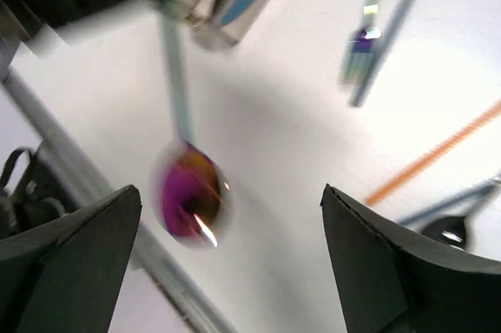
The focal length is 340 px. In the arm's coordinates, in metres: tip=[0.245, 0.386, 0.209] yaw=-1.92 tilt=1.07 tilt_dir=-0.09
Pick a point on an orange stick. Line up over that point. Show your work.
Orange stick: at (442, 147)
Where the gripper would land: (326, 197)
Gap right in the image ≈ 0.098 m
Gap up in the image ≈ 0.042 m
Image right, in the arm's axes = (cos(yaw), sin(yaw)) = (cos(-1.92), sin(-1.92)) = (-0.342, -0.940)
Image up, in the arm's axes = (-sin(yaw), cos(yaw)) = (0.940, -0.342)
Move = gap right × image right + gap up × image up = 0.098 × (-0.342, -0.940) + 0.042 × (0.940, -0.342) = (0.006, -0.106) m
New position = tip + move = (0.245, 0.386) + (0.006, -0.106) = (0.251, 0.280) m
Distance to move = √(0.006² + (-0.106)²) = 0.106 m
Already lined up (within 0.02 m)? 0.106 ≥ 0.02, so no
